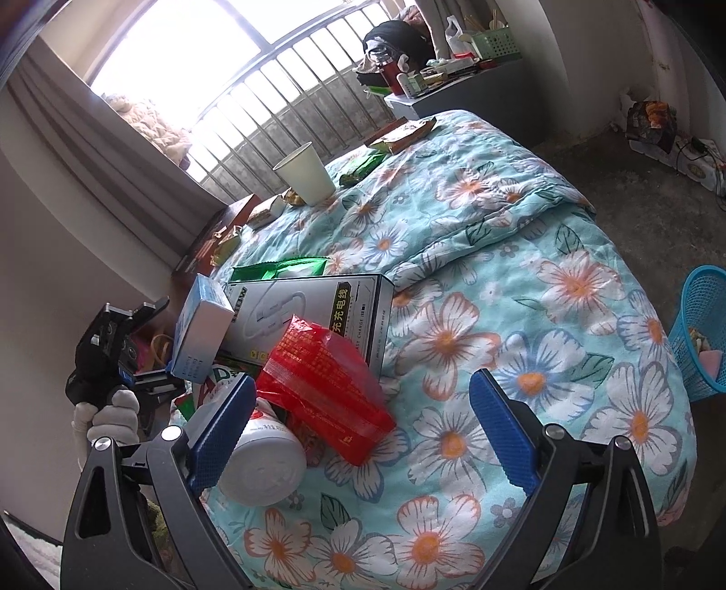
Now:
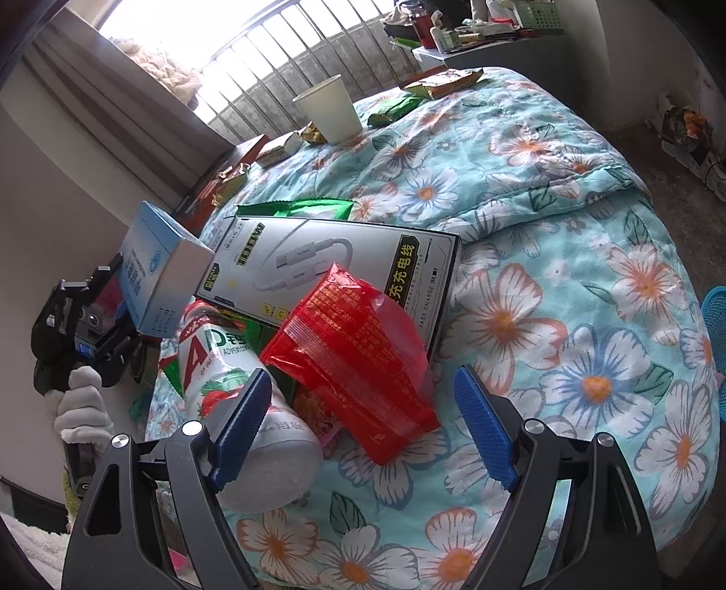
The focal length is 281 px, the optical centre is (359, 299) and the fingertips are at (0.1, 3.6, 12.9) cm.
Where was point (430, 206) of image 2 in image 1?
[387, 255]
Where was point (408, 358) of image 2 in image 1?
[355, 374]
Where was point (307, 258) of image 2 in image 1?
[277, 311]
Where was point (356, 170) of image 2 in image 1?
[330, 229]
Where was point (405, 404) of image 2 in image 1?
[361, 409]
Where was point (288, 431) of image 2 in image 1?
[273, 432]
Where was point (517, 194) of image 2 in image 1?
[455, 234]
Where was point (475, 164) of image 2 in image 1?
[423, 213]
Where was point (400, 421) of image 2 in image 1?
[358, 423]
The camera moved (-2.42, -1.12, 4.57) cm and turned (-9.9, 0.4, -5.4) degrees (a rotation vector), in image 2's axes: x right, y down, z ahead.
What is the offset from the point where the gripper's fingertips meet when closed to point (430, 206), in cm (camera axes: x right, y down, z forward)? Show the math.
Match in image 1: (387, 255)
Lens distortion: too large to triangulate
Depth ~ 19.9 cm
Right of the camera ~ 5.4 cm
Down from the camera ~ -7.0 cm
Offset = (right, down, depth) - fingertips = (5.4, -7.0, 19.9) - (0.1, 3.6, 12.9) = (5.3, -10.6, 7.0) cm
Between the fingers? no
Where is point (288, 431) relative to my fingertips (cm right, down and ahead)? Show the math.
Match in image 1: (273, 432)
Lens distortion: noticeable, but triangulation still works here
Corrected for the turn = (273, 432) rotated by (9.9, -0.4, 5.4) degrees = (267, 369)
Shift in y = 369 - 431 = -62 px
Pixels from centre = 369 - 299 = 70 px
Depth = (focal length * move down - pixels from centre * move ahead) / shift = (281 * (-1.12) - 70 * 4.57) / (-62) = (-314.72 - 319.9) / (-62) = -634.62 / (-62) = 10.2 cm
Right of the camera ~ -2.9 cm
Down from the camera ~ 5.3 cm
Offset = (right, down, depth) - fingertips = (-2.9, 5.3, 10.2) - (0.1, 3.6, 12.9) = (-3.0, 1.7, -2.7) cm
Between the fingers? maybe
